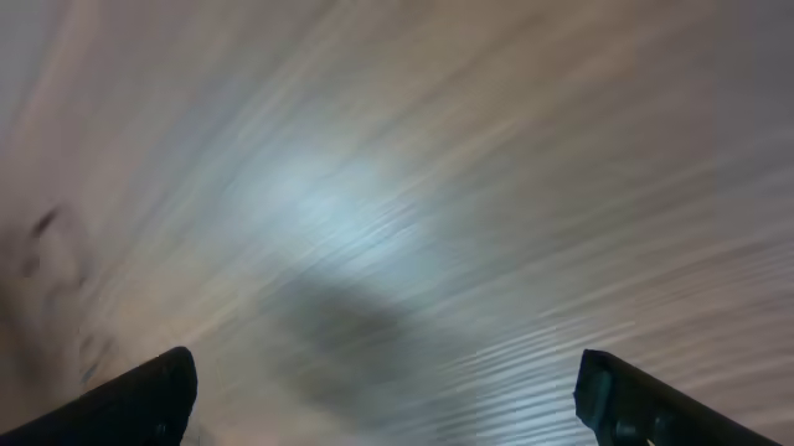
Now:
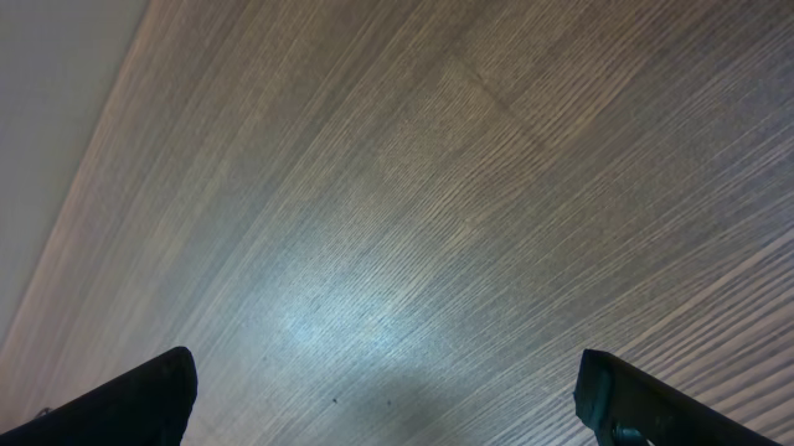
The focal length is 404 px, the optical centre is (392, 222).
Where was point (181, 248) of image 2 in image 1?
[240, 34]
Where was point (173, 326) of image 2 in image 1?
[216, 128]
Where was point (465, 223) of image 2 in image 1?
[628, 44]
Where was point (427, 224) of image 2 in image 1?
[573, 40]
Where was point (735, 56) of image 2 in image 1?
out of view
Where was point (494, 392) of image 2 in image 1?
[589, 257]
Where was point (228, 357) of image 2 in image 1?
[276, 172]
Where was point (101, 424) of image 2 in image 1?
on the gripper
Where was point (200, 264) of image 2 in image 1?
[260, 57]
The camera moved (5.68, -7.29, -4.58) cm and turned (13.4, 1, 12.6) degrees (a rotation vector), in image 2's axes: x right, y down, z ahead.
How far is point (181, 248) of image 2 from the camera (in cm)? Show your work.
In image 1: (240, 34)
Lens distortion: small
Corrected for the turn = (240, 34) rotated by (-13.4, -1, -12.6) degrees = (217, 173)
Parallax in y = 173 - 248 = -75 px
Pixels from centre = 173 - 222 = -49 px
Depth = (focal length · move down - pixels from centre · move ahead) / parallax = (404 · (-7.29) - (-49) · (-4.58)) / (-75) = (-2945.16 - 224.42) / (-75) = -3169.58 / (-75) = 42.3 cm
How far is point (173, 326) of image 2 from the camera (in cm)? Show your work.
In image 1: (216, 128)
Lens distortion: small
Corrected for the turn = (216, 128) rotated by (-13.4, -1, -12.6) degrees = (204, 264)
Parallax in y = 264 - 326 = -62 px
Pixels from centre = 264 - 222 = 42 px
Depth = (focal length · move down - pixels from centre · move ahead) / parallax = (404 · (-7.29) - 42 · (-4.58)) / (-62) = (-2945.16 - (-192.36)) / (-62) = -2752.8 / (-62) = 44.4 cm
